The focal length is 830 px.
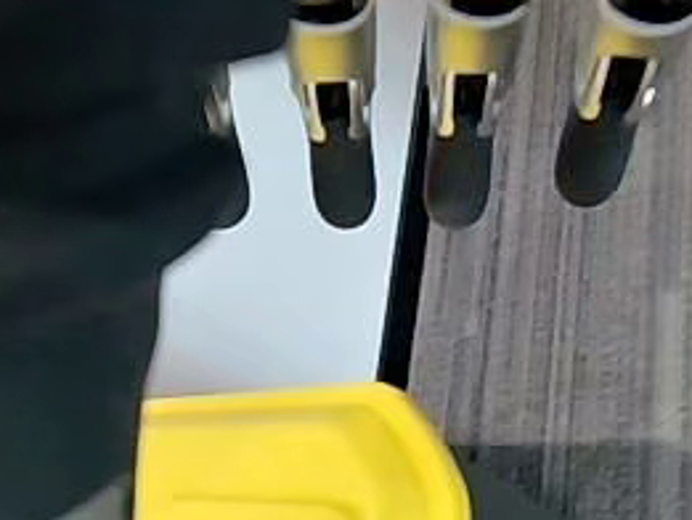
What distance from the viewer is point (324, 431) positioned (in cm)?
33.4

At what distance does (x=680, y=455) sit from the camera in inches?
25.65

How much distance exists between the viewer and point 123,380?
60mm

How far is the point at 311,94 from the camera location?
0.511ft

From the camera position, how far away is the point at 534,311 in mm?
780

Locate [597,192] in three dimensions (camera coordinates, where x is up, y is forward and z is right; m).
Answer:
(0.014, 0.187, 0.054)

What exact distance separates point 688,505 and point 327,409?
0.416 metres

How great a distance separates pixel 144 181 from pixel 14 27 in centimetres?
1.3

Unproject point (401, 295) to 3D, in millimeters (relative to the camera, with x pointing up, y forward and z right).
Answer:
(-39, 902, 60)

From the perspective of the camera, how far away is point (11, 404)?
5.2 cm

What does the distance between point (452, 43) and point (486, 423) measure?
64.4cm

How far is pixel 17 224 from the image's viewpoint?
4.9cm

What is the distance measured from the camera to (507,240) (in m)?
0.830

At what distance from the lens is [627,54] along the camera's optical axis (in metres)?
0.143

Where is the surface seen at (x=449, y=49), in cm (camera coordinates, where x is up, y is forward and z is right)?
(3.6, 15.5, 1.8)

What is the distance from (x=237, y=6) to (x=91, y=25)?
0.049 ft
